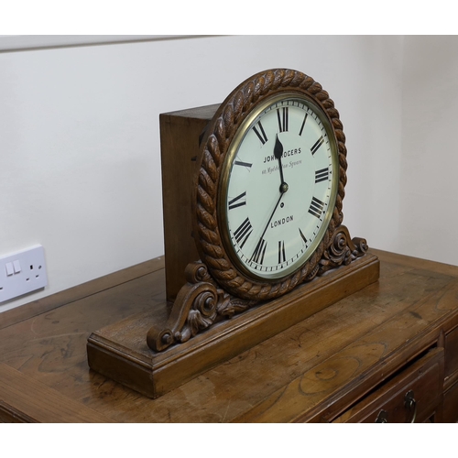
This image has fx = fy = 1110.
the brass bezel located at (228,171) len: 0.32 meters
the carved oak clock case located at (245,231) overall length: 0.60 meters
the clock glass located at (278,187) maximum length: 0.33 meters
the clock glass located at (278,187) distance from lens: 1.95 meters
